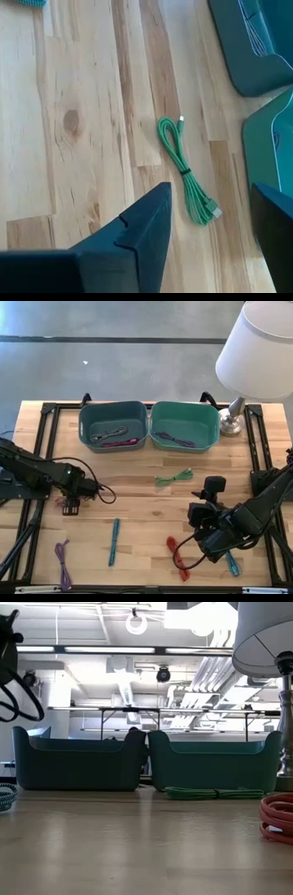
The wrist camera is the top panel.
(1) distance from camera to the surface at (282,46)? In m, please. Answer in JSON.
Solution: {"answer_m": 0.522}
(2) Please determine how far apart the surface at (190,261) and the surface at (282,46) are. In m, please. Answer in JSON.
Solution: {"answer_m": 0.468}
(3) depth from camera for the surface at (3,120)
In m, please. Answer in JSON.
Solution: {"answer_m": 0.299}
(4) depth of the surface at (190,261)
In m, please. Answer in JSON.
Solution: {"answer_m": 0.350}
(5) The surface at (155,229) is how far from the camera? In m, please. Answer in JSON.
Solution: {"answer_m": 0.073}
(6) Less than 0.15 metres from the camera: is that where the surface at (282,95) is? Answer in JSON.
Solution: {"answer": false}
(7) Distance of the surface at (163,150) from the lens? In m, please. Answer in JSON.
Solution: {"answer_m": 0.370}
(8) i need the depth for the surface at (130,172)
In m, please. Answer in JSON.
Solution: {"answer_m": 0.344}
